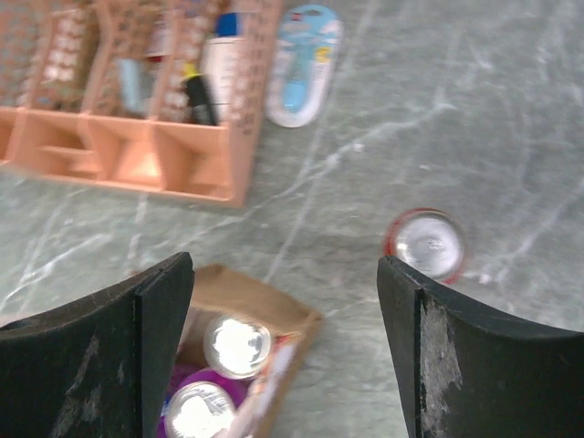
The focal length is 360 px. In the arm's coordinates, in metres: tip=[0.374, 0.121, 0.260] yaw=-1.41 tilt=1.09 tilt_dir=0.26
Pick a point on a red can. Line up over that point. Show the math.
Red can: pixel (424, 245)
Spot straight below the gripper: (338, 277)
Error right in the picture ≈ 0.075 m
Error up in the picture ≈ 0.020 m
Picture right, in the arm's axes = (cos(yaw), sin(yaw)) = (cos(-1.41), sin(-1.41)) = (0.160, -0.987)
Picture up, in the arm's axes = (-sin(yaw), cos(yaw)) = (0.987, 0.160)
Move = error right × picture right + error up × picture up = 0.075 × (0.160, -0.987) + 0.020 × (0.987, 0.160) = (0.032, -0.071) m
Target = tip + move = (0.374, 0.121) + (0.032, -0.071) = (0.406, 0.050) m
Distance to move = √(0.032² + (-0.071)²) = 0.078 m
Already lined up (within 0.02 m)? 0.078 ≥ 0.02, so no
